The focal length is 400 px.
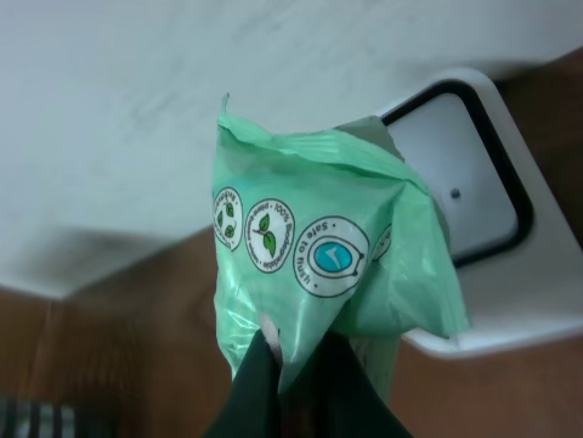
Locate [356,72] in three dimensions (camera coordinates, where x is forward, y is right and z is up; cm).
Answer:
(26.6, 4.4, 9.9)

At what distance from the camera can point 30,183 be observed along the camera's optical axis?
1.342ft

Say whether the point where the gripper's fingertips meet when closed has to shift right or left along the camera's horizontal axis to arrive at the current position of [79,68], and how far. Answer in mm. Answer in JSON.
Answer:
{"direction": "left", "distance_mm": 148}

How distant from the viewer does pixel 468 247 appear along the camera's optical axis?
17.2 cm

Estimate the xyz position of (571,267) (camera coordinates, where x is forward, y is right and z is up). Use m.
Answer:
(0.153, 0.109, -0.019)

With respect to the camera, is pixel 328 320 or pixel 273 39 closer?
pixel 328 320

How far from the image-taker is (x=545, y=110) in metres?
0.24

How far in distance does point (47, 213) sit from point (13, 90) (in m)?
0.21

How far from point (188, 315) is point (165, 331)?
44 mm

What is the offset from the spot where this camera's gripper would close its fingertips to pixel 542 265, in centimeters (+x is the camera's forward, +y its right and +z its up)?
(6.2, 10.1, 1.6)

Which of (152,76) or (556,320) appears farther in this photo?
(152,76)

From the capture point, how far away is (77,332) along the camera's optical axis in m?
0.63

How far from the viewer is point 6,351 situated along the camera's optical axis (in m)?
0.70

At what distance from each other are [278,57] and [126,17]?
0.314 feet

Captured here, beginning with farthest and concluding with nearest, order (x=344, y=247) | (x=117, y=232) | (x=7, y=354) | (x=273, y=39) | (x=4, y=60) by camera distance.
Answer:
(x=7, y=354) → (x=117, y=232) → (x=4, y=60) → (x=273, y=39) → (x=344, y=247)

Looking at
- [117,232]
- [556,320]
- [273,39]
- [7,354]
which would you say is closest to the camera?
[556,320]

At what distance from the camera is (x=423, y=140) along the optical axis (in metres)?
0.19

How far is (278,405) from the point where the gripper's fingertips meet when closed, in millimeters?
23

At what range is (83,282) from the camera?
2.194ft

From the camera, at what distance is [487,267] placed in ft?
0.55

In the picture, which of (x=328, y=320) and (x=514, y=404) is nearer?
(x=328, y=320)

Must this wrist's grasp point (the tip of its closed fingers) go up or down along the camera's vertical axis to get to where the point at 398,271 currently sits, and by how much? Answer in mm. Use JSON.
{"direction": "up", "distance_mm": 23}

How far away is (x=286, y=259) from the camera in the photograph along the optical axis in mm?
79

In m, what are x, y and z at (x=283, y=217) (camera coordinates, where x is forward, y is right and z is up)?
(0.079, -0.002, 0.000)

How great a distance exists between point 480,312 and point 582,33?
186 mm

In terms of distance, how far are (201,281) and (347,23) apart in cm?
30.6
